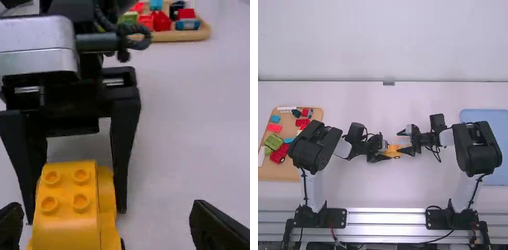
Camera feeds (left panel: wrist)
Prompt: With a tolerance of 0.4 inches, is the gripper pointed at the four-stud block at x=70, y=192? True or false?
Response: False.

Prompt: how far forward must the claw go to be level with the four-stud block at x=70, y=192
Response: 0.022 meters.

